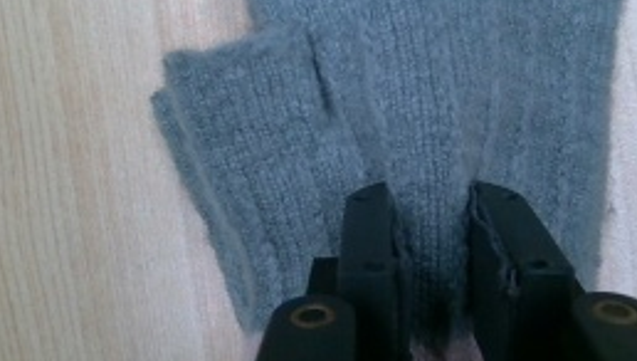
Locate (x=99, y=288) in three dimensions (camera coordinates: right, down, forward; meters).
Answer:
(-0.056, 0.028, 0.146)

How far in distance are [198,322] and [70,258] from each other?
3.7 cm

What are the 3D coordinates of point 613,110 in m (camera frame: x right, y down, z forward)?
(0.071, -0.017, 0.121)

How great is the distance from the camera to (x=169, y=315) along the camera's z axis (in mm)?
145

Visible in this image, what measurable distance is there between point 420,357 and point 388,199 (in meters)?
0.03

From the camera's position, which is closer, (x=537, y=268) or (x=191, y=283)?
(x=537, y=268)

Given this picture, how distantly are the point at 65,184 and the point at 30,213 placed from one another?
0.040ft

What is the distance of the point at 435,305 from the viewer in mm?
103

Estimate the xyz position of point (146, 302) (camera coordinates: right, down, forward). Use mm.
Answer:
(-44, 32, 145)

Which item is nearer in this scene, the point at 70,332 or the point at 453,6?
the point at 453,6

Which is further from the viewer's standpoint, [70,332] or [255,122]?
[70,332]

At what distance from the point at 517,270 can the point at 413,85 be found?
44 mm

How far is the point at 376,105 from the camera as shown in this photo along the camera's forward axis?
0.11m

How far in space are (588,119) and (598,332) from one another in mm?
63

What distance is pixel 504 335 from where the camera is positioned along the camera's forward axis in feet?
0.25

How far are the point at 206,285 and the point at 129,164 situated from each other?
0.120 feet

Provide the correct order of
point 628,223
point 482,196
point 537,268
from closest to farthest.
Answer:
point 537,268 < point 482,196 < point 628,223

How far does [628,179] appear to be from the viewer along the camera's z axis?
0.420ft

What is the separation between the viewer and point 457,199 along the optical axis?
101 millimetres

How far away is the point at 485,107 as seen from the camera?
107 mm

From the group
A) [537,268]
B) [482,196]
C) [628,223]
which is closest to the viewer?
[537,268]

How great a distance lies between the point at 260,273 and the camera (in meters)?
0.12

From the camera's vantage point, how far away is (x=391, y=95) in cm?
10.5
